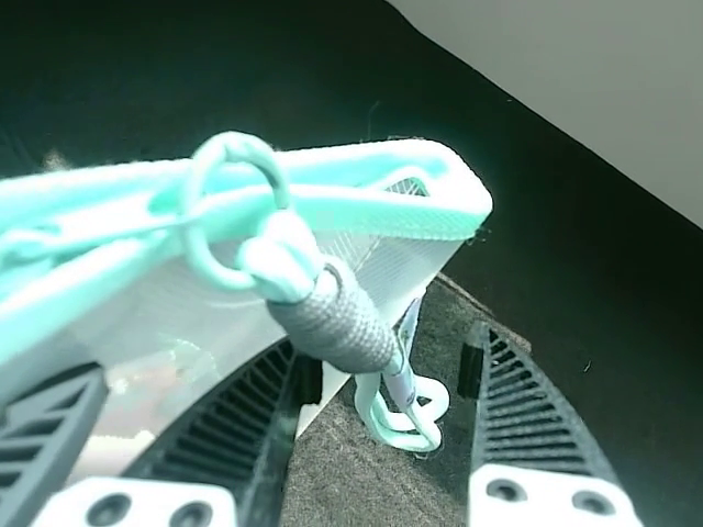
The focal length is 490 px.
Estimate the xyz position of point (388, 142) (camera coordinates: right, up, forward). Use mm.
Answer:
(16, 95, 385)

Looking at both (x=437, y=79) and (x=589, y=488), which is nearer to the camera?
(x=589, y=488)

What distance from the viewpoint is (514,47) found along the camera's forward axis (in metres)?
0.389

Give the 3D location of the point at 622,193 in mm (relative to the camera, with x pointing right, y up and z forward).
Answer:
(201, 56, 393)

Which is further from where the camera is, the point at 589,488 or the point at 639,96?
the point at 639,96

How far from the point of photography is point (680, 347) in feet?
1.134

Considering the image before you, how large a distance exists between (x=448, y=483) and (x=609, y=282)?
0.185m

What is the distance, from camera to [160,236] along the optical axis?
0.091m

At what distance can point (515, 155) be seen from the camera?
0.396 m

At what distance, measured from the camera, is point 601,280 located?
360 millimetres

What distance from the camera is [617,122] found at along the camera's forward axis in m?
0.378

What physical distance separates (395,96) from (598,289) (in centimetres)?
21.6

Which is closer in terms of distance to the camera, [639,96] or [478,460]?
[478,460]

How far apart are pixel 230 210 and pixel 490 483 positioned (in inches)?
2.72

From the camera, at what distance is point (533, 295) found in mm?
347

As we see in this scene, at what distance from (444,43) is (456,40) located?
1.3 cm

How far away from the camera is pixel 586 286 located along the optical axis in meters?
0.356

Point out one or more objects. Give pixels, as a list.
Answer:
- grey pull cord (335, 317)
